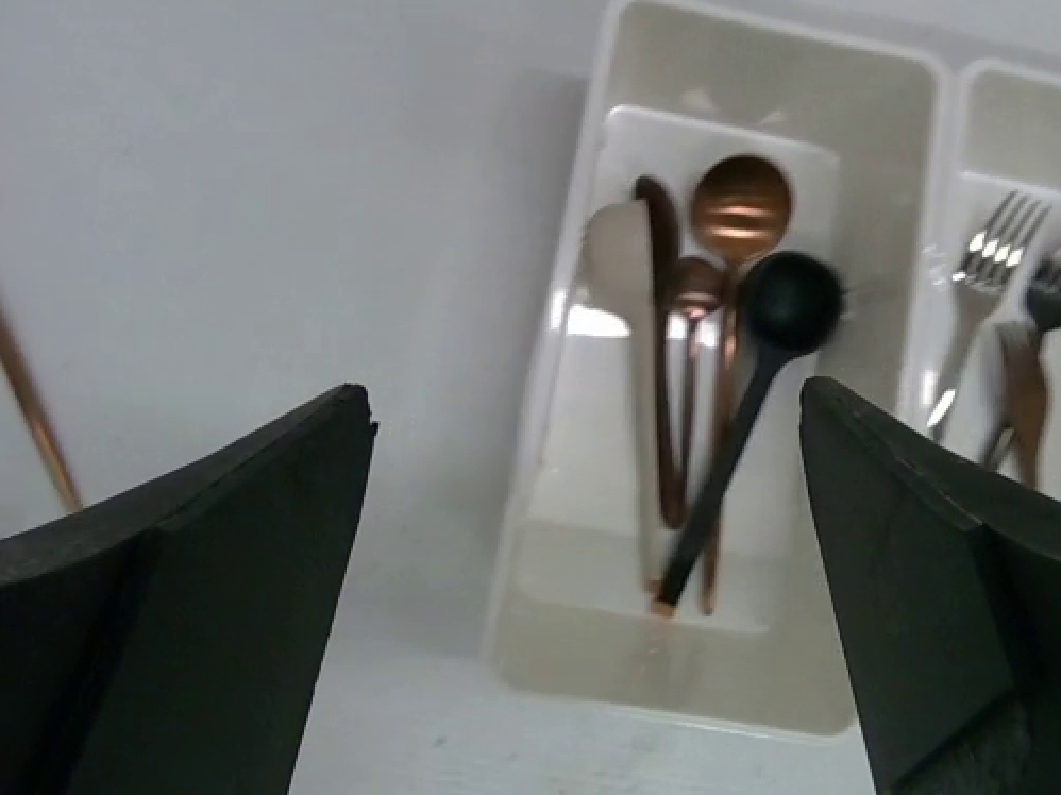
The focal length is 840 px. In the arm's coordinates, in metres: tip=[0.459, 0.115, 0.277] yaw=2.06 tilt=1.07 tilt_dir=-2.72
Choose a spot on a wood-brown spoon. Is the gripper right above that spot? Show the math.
Wood-brown spoon: at (698, 283)
Going straight down, the gripper lands at: (545, 432)
Gap right in the image ≈ 0.070 m
Gap up in the image ≈ 0.067 m
Image right, in the arm's axes = (cos(yaw), sin(yaw)) = (cos(2.06), sin(2.06)) = (-0.470, 0.883)
Image up, in the arm's axes = (-sin(yaw), cos(yaw)) = (-0.883, -0.470)
Move = gap right × image right + gap up × image up = 0.070 × (-0.470, 0.883) + 0.067 × (-0.883, -0.470) = (-0.092, 0.030) m
New position = tip + move = (0.459, 0.115) + (-0.092, 0.030) = (0.367, 0.145) m
Length of the move = √((-0.092)² + 0.030²) = 0.097 m
Lined up (within 0.02 m)? 0.097 ≥ 0.02, so no
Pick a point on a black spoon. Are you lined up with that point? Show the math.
Black spoon: at (792, 300)
Going straight down, the gripper lands at: (545, 432)
Gap right in the image ≈ 0.109 m
Gap up in the image ≈ 0.056 m
Image right, in the arm's axes = (cos(yaw), sin(yaw)) = (cos(2.06), sin(2.06)) = (-0.470, 0.883)
Image up, in the arm's axes = (-sin(yaw), cos(yaw)) = (-0.883, -0.470)
Move = gap right × image right + gap up × image up = 0.109 × (-0.470, 0.883) + 0.056 × (-0.883, -0.470) = (-0.101, 0.070) m
New position = tip + move = (0.459, 0.115) + (-0.101, 0.070) = (0.358, 0.185) m
Length of the move = √((-0.101)² + 0.070²) = 0.123 m
Lined up (within 0.02 m)? 0.123 ≥ 0.02, so no
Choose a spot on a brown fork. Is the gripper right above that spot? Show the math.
Brown fork: at (1023, 370)
Going straight down, the gripper lands at: (545, 432)
Gap right in the image ≈ 0.229 m
Gap up in the image ≈ 0.026 m
Image right, in the arm's axes = (cos(yaw), sin(yaw)) = (cos(2.06), sin(2.06)) = (-0.470, 0.883)
Image up, in the arm's axes = (-sin(yaw), cos(yaw)) = (-0.883, -0.470)
Move = gap right × image right + gap up × image up = 0.229 × (-0.470, 0.883) + 0.026 × (-0.883, -0.470) = (-0.131, 0.190) m
New position = tip + move = (0.459, 0.115) + (-0.131, 0.190) = (0.328, 0.305) m
Length of the move = √((-0.131)² + 0.190²) = 0.231 m
Lined up (within 0.02 m)? 0.231 ≥ 0.02, so no
